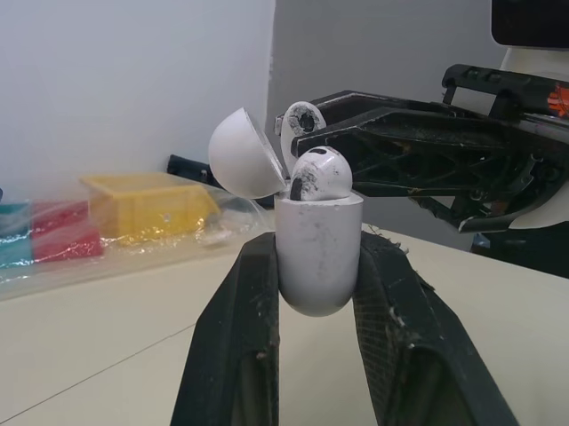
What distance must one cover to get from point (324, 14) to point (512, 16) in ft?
2.491

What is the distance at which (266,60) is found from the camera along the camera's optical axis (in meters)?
0.892

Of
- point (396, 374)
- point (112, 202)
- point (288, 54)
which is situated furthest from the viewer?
point (288, 54)

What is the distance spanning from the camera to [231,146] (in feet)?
0.271

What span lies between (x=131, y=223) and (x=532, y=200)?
0.473 m

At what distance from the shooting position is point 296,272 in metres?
0.079

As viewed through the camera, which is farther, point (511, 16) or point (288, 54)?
point (288, 54)

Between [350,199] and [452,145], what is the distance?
0.159 ft

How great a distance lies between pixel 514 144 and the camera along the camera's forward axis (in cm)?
11.4

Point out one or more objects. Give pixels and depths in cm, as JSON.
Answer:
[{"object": "white earbud case", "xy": [317, 253], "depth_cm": 7.6}]

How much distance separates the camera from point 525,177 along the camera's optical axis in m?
0.119

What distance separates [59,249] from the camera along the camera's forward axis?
40.1cm

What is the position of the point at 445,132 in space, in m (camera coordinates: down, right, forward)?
(-0.025, 0.049, 0.105)

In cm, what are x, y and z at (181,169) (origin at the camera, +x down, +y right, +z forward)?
(-8.7, -20.7, 69.2)

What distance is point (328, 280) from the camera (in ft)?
0.254

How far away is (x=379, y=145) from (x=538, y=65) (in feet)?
0.246

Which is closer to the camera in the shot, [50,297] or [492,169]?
[492,169]

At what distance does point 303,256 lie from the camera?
0.077 metres
